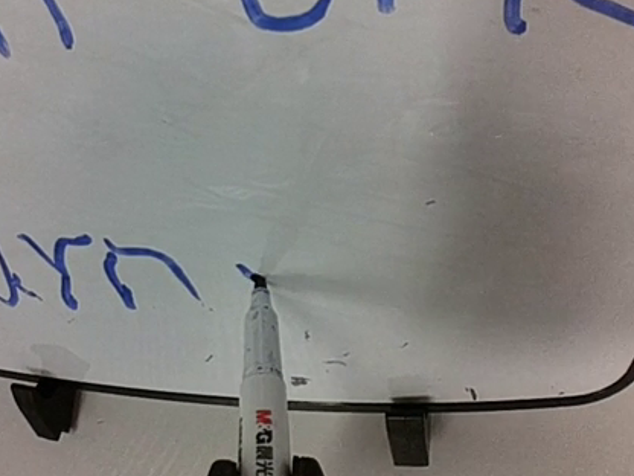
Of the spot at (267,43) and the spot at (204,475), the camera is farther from the spot at (204,475).
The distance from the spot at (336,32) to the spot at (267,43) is 1.4 centimetres.
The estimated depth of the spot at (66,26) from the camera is 9.8 centimetres.
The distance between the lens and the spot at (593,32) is 8.8 centimetres.
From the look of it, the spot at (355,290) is 14.5 centimetres from the camera.
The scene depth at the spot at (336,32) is 9.5 centimetres.
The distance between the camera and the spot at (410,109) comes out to 10.5 centimetres.
